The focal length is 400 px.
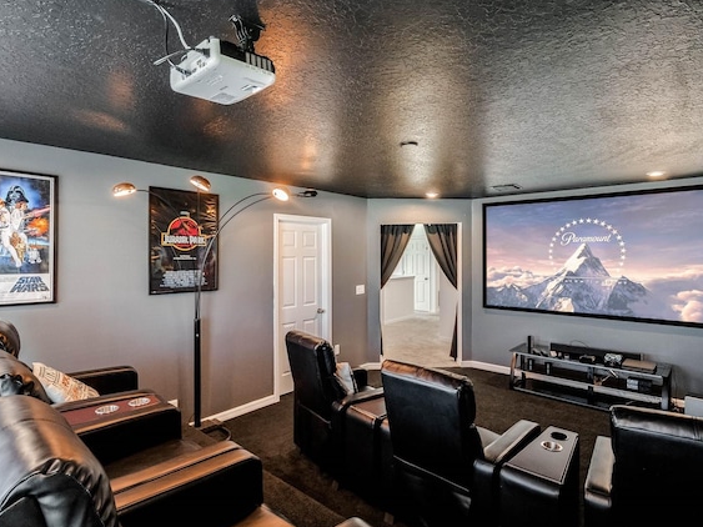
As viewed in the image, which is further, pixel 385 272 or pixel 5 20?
pixel 385 272

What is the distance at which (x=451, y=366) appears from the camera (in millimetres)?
5898

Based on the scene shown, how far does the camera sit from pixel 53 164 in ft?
9.90

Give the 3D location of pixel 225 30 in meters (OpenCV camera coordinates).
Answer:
(-0.46, -0.84, 1.43)

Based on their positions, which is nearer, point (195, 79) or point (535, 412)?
point (195, 79)

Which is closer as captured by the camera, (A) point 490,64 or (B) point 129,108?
(A) point 490,64

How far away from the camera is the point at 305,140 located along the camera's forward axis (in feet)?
9.38

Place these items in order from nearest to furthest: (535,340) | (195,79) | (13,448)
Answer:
(13,448) < (195,79) < (535,340)

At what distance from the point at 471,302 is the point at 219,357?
142 inches

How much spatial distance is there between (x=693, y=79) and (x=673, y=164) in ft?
7.20

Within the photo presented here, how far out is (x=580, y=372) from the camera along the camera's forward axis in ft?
15.3

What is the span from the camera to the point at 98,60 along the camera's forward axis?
1.65 m

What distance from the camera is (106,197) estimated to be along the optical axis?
3.30m

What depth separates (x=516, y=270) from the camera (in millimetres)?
5367

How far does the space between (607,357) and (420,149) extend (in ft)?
10.7

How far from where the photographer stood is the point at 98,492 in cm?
84

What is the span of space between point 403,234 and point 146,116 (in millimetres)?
4518

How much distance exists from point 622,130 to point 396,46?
1.91 meters

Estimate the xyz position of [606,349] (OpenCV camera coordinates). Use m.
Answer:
(3.02, 1.01, 4.74)

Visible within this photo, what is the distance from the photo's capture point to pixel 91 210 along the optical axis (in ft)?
10.6

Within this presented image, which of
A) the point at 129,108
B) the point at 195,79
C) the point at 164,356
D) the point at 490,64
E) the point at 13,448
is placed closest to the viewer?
the point at 13,448

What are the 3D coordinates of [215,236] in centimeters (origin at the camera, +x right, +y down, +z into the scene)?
(-134, -27, 393)

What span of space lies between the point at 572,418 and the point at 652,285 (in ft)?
5.67
